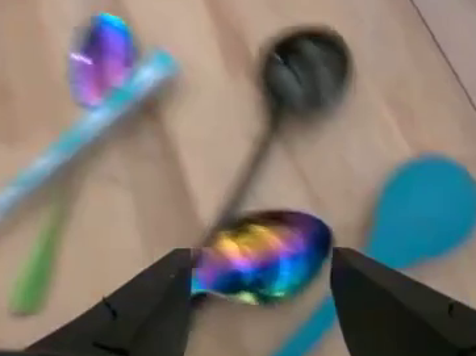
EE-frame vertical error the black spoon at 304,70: Up: 3.9 cm.
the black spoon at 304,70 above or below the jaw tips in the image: Above.
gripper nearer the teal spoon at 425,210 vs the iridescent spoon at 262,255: The iridescent spoon.
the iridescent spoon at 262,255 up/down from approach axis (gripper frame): Down: 2.8 cm.
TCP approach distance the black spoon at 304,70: 10.9 cm.
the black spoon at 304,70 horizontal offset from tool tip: Right: 2.9 cm.
